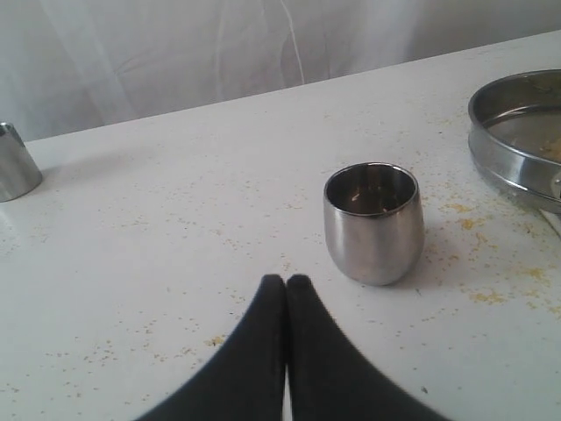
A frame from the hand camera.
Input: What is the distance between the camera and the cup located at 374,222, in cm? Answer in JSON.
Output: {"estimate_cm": 28.3}
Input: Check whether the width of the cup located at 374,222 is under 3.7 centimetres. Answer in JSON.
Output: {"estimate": false}
